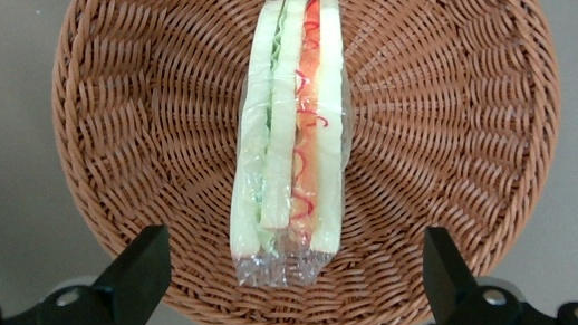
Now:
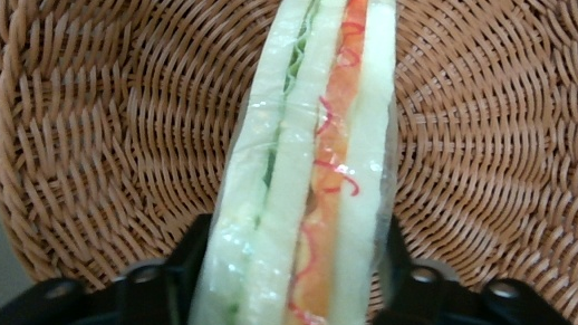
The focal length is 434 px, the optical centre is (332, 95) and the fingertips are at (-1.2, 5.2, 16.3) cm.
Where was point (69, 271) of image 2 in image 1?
[121, 225]
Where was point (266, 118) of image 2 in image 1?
[261, 88]
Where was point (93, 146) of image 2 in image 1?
[129, 134]
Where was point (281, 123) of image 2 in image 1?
[272, 89]
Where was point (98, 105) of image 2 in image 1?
[130, 103]
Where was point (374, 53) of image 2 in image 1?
[328, 40]
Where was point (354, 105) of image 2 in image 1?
[318, 72]
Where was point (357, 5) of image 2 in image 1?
[313, 9]
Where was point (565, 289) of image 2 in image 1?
[485, 201]
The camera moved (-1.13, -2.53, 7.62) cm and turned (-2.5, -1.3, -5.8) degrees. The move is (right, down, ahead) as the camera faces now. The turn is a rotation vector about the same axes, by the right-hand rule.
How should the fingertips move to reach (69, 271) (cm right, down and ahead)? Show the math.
In image 1: (121, 225)
Lens distortion: small
Without the rotation = (121, 225) rotated by (2.5, 1.3, 5.8) degrees = (124, 182)
Parallax in y = 182 - 271 = -89 px
Pixels from centre = 182 - 95 = 87 px
Depth = (focal length * move down - pixels from centre * move ahead) / parallax = (434 * (-2.53) - 87 * 7.62) / (-89) = (-1098.02 - 662.94) / (-89) = -1760.96 / (-89) = 19.8 cm
Right of the camera = (x - centre x) * depth / focal length = (69 - 332) * 19.8 / 434 = -12.0 cm
Down from the camera = (y - centre y) * depth / focal length = (271 - 95) * 19.8 / 434 = 8.0 cm
Offset = (right, down, depth) - fingertips = (-12.0, 8.0, 19.8) - (-1.2, 5.2, 16.3) = (-10.8, 2.8, 3.5) cm
Between the fingers? no
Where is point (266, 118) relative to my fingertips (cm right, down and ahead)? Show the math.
In image 1: (261, 88)
Lens distortion: small
Without the rotation = (261, 88) rotated by (2.5, 1.3, 5.8) degrees = (273, 62)
Parallax in y = 62 - 118 = -56 px
Pixels from centre = 62 - 95 = -33 px
Depth = (focal length * move down - pixels from centre * move ahead) / parallax = (434 * (-2.53) - (-33) * 7.62) / (-56) = (-1098.02 - (-251.46)) / (-56) = -846.56 / (-56) = 15.1 cm
Right of the camera = (x - centre x) * depth / focal length = (266 - 332) * 15.1 / 434 = -2.3 cm
Down from the camera = (y - centre y) * depth / focal length = (118 - 95) * 15.1 / 434 = 0.8 cm
Offset = (right, down, depth) - fingertips = (-2.3, 0.8, 15.1) - (-1.2, 5.2, 16.3) = (-1.1, -4.4, -1.2) cm
Between the fingers? no
